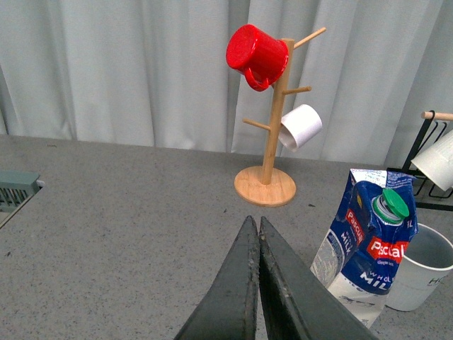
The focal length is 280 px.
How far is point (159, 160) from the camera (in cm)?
66.6
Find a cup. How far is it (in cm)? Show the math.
Pixel: (411, 283)
Edge pixels: (404, 310), (440, 235)
Size in pixels = √((440 − 404)² + (310 − 235)²) = 83 px
Actual size ≈ 11.1 cm
Depth = focal length × actual size / size in pixels = 280 × 11.1 / 83 = 37.4 cm
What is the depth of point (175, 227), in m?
0.49
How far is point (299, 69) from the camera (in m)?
0.60
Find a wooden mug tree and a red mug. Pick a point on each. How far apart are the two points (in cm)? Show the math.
Wooden mug tree: pixel (263, 184), depth ≈ 58.9 cm
Red mug: pixel (260, 56), depth ≈ 39.7 cm
Offset in the image plane ≈ 18.9 cm
Depth offset = 58.9 − 39.7 = 19.2 cm
Total distance = √(offset in the image plane² + depth offset²) = √(18.9² + 19.2²) = 26.9 cm
